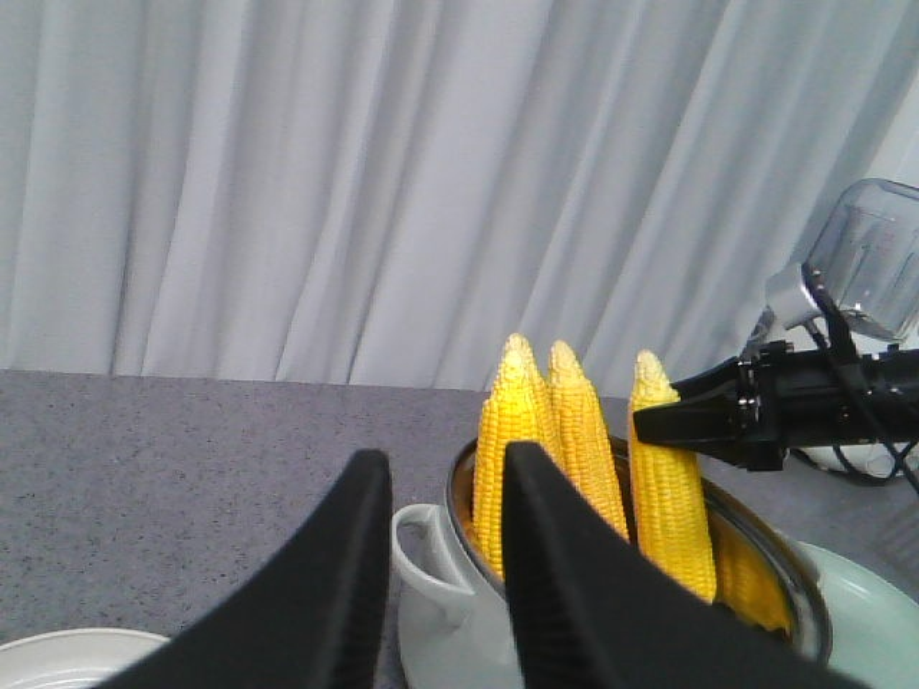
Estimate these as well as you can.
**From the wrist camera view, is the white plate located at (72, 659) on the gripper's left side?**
Yes.

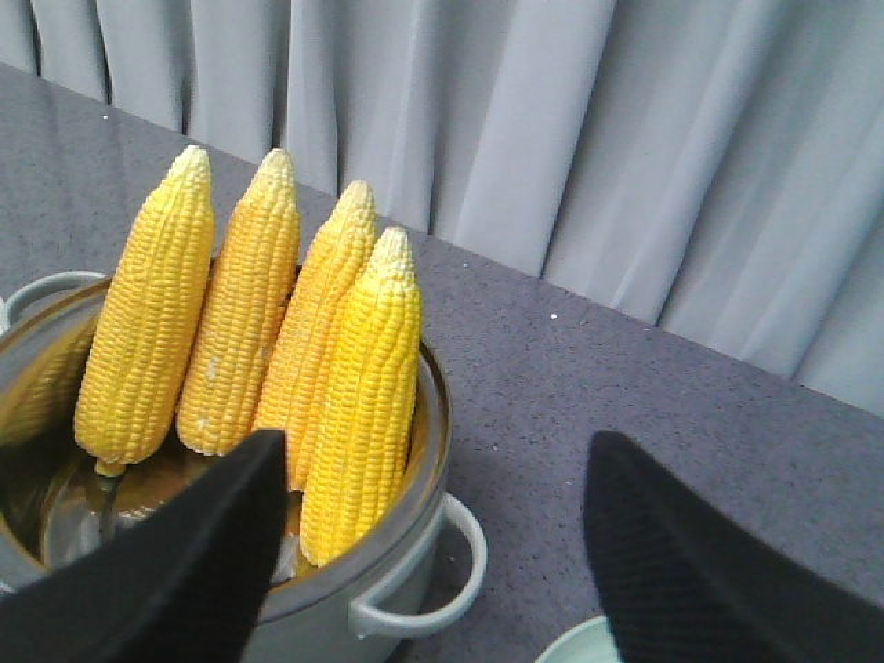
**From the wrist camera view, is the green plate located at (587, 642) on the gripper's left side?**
No.

